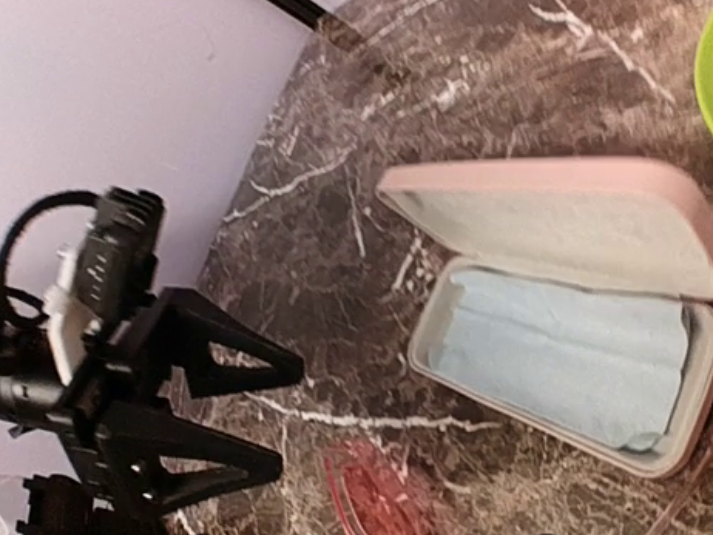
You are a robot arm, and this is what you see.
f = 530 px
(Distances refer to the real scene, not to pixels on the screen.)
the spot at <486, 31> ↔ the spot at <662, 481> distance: 13.7 in
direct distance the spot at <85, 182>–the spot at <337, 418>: 20.0 in
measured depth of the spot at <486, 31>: 15.2 in
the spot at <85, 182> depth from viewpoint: 25.2 in
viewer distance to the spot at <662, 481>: 6.6 in
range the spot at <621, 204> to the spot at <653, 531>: 4.9 in
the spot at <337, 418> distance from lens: 13.5 in
